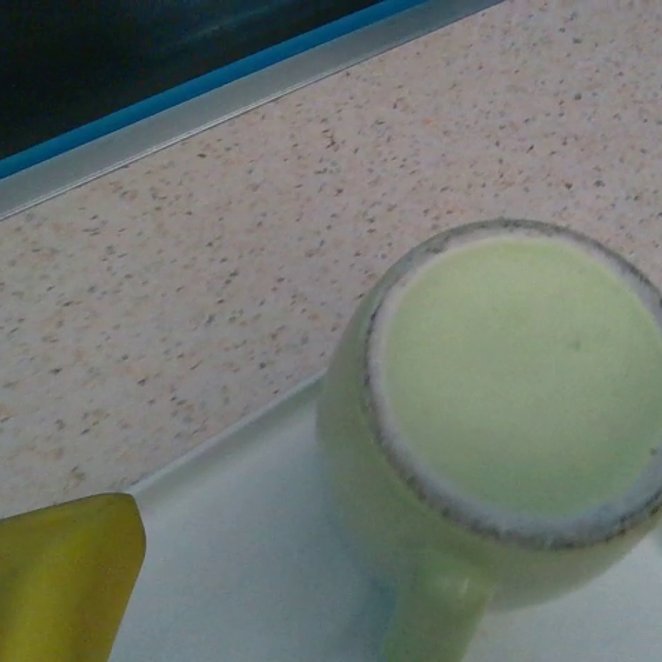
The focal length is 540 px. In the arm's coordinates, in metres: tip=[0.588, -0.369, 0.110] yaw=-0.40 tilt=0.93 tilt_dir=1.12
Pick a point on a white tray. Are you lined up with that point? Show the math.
White tray: pixel (250, 578)
Spot straight below the gripper: (405, 527)
Gap right in the picture ≈ -0.042 m
Gap up in the picture ≈ -0.007 m
Picture right, in the arm's axes = (cos(yaw), sin(yaw)) = (cos(-0.40), sin(-0.40)) = (0.921, -0.389)
Picture up, in the arm's axes = (-sin(yaw), cos(yaw)) = (0.389, 0.921)
Move = gap right × picture right + gap up × picture up = -0.042 × (0.921, -0.389) + (-0.007) × (0.389, 0.921) = (-0.041, 0.010) m
Goal = tip + move = (0.588, -0.369) + (-0.041, 0.010) = (0.547, -0.359) m
Distance to move = √((-0.041)² + 0.010²) = 0.042 m
Lined up (within 0.02 m)? 0.042 ≥ 0.02, so no
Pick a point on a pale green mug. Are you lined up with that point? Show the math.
Pale green mug: pixel (479, 504)
Spot straight below the gripper: (405, 527)
Gap right in the picture ≈ 0.009 m
Gap up in the picture ≈ 0.002 m
Picture right, in the arm's axes = (cos(yaw), sin(yaw)) = (cos(-0.40), sin(-0.40)) = (0.921, -0.389)
Picture up, in the arm's axes = (-sin(yaw), cos(yaw)) = (0.389, 0.921)
Move = gap right × picture right + gap up × picture up = 0.009 × (0.921, -0.389) + 0.002 × (0.389, 0.921) = (0.009, -0.002) m
Goal = tip + move = (0.588, -0.369) + (0.009, -0.002) = (0.597, -0.371) m
Distance to move = √(0.009² + (-0.002)²) = 0.009 m
Lined up (within 0.02 m)? 0.009 < 0.02, so yes
